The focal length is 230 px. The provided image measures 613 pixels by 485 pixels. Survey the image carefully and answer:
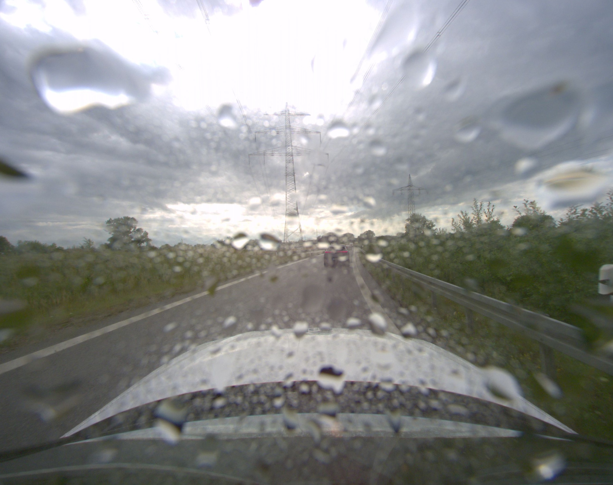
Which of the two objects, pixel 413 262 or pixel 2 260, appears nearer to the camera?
pixel 2 260

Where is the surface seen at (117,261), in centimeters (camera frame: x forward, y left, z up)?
(1134, 957, -100)

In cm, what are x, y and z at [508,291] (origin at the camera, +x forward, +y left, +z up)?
(571, -493, -125)

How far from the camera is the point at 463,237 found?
11178mm

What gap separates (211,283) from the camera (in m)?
9.53

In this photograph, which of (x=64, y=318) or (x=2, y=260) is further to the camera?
(x=2, y=260)

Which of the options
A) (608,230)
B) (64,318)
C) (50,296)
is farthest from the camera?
(50,296)

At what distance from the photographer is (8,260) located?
902 centimetres

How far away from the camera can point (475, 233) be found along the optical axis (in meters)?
10.6

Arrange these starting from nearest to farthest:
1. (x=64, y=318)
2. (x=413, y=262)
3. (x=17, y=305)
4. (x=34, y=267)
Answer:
1. (x=64, y=318)
2. (x=17, y=305)
3. (x=34, y=267)
4. (x=413, y=262)

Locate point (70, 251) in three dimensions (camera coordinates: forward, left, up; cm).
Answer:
(1278, 1340, -59)

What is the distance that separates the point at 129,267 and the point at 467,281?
48.1ft

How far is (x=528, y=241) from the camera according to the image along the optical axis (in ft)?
17.8

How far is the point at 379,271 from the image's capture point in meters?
12.0

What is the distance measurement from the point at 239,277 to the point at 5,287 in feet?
22.7

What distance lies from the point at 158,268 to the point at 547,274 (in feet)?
50.2

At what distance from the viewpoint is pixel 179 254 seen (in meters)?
14.8

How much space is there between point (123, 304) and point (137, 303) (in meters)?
0.51

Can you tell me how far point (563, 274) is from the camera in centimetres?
422

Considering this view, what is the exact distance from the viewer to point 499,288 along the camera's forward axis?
6.86m

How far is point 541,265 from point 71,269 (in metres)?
15.5

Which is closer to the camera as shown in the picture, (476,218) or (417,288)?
(417,288)

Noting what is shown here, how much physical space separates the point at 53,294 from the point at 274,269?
9129 mm
